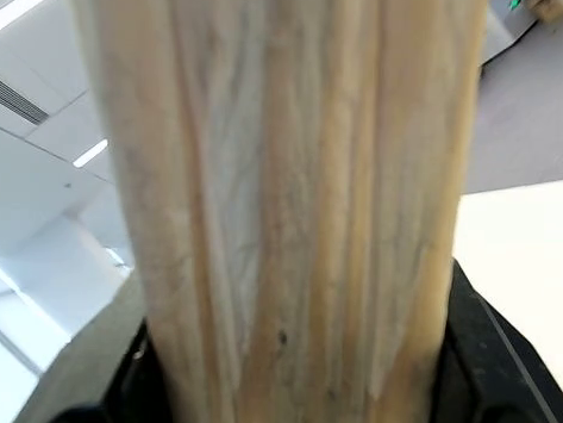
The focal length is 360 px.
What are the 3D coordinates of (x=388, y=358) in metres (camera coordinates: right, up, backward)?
(0.017, -0.023, -0.057)

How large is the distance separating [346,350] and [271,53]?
0.045 meters

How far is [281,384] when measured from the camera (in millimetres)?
60

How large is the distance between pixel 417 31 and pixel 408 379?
0.169 feet

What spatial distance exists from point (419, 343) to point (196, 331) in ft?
0.116

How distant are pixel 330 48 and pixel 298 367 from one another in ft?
0.156

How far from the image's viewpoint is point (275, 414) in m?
0.062

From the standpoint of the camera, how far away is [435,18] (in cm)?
4.3

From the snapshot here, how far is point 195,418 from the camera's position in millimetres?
62

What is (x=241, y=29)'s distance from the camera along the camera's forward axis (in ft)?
0.143

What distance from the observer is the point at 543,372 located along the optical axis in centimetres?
5.4

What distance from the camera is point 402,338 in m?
0.056

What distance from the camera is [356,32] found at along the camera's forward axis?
0.043 meters

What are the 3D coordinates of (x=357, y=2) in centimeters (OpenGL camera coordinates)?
(0.9, 2.4, -4.2)

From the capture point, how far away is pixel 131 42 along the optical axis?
45 mm

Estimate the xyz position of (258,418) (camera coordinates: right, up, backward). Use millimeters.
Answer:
(-4, -36, -62)
